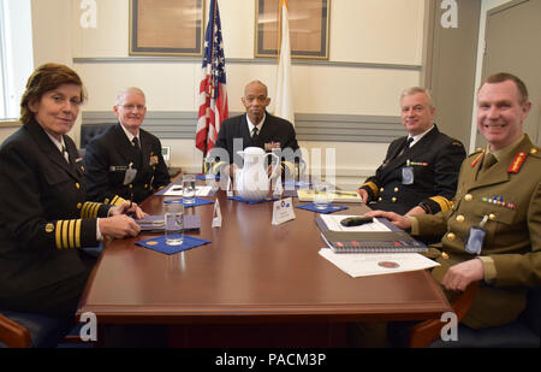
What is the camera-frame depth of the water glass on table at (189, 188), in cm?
210.3
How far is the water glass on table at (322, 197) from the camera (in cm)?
214.5
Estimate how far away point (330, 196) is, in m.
2.256
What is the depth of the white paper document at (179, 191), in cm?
238.3
